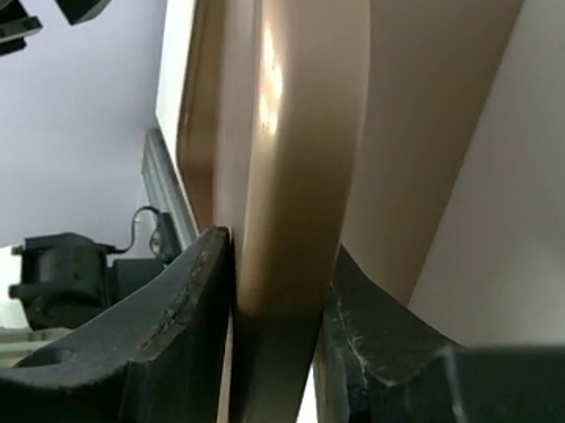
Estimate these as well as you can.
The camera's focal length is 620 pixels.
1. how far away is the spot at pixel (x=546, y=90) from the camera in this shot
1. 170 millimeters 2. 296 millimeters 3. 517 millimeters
1
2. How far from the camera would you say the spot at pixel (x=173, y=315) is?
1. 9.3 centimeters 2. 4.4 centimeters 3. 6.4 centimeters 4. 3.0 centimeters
1
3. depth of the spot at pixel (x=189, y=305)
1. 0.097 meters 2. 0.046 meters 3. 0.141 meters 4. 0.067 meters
1
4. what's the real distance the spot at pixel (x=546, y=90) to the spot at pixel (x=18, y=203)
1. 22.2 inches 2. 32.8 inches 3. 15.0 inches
2
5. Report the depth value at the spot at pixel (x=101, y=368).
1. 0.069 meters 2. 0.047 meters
1
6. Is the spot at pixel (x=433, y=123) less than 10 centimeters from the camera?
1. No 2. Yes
1
